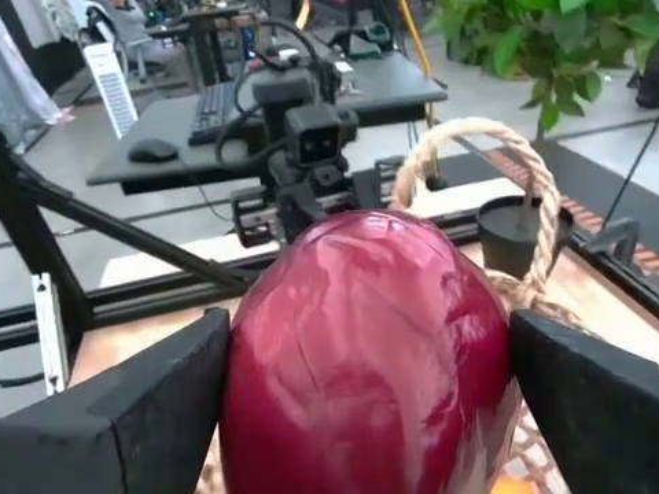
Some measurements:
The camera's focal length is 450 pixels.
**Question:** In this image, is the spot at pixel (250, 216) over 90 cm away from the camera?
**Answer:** No

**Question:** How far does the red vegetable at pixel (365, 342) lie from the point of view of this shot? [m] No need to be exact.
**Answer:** 0.08 m

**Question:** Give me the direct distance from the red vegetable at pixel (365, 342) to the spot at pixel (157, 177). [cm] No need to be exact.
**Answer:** 93 cm

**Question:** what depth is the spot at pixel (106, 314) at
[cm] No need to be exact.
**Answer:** 63 cm

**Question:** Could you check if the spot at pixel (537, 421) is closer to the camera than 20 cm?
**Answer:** Yes

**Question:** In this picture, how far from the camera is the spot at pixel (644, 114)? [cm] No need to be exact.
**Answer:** 325 cm

